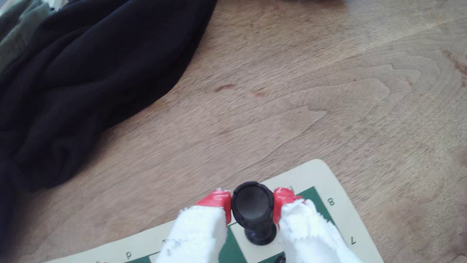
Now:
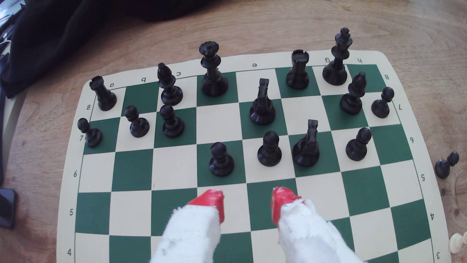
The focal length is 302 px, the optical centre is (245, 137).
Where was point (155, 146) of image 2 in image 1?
out of view
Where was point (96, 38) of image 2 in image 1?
[17, 210]
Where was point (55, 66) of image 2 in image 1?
[1, 248]
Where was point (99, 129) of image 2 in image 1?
out of view
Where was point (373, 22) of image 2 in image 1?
[303, 99]
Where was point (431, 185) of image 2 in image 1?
out of view
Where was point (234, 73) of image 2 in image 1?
[147, 258]
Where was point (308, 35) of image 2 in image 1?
[216, 170]
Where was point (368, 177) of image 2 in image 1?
out of view
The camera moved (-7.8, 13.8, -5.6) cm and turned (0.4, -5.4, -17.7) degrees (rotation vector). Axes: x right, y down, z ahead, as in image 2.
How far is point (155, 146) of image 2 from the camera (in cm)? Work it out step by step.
In image 1: out of view, so can't triangulate
Estimated depth ≈ 24.5 cm
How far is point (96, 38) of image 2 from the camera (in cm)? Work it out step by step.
In image 1: (17, 210)
Lens distortion: too large to triangulate
Estimated depth ≈ 33.1 cm
